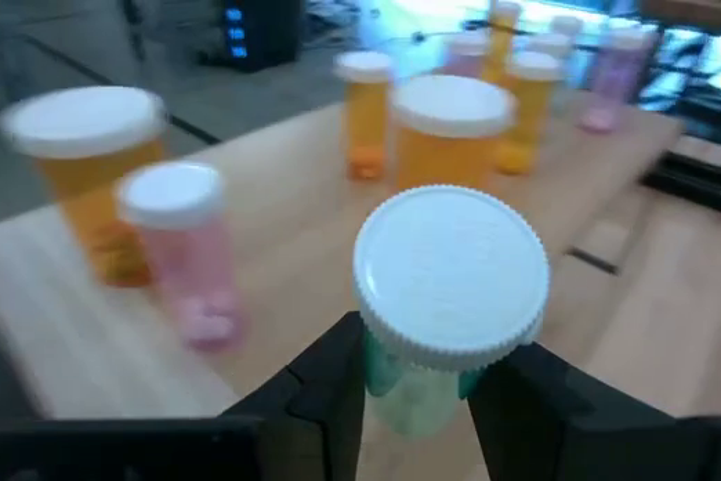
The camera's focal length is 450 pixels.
If one person said the white cap at (450, 257) is left of the small pink bottle at (170, 194) and another said the small pink bottle at (170, 194) is left of the white cap at (450, 257), which claim would be right, the first claim or the second claim?
Answer:
The second claim.
To grab the small pink bottle at (170, 194) from the side while staying clear of the white cap at (450, 257), approach from its right or left side, camera's view?
Answer:
Left.
If the true camera distance of the white cap at (450, 257) were mistakenly recorded as the distance of the small pink bottle at (170, 194), would the recorded value for the small pink bottle at (170, 194) be too low or too high?
Answer:
Too low.
